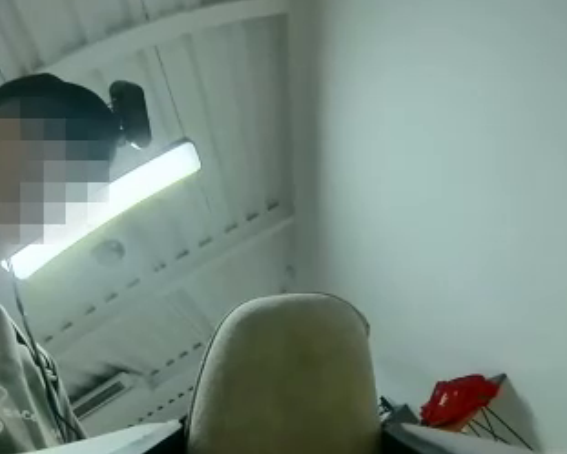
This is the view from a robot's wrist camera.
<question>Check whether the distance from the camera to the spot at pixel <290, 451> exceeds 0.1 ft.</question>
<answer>yes</answer>
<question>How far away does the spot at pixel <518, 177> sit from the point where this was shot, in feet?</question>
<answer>The camera is 2.7 ft from the spot at pixel <518, 177>.</answer>
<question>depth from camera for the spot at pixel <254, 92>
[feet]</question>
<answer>About 6.0 ft from the camera.</answer>
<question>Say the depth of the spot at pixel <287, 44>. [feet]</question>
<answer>Close to 5.6 ft.</answer>
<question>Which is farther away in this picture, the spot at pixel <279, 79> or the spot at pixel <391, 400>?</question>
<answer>I'd go with the spot at pixel <391, 400>.</answer>
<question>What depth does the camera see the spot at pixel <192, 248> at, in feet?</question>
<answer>Depth: 7.9 ft.</answer>
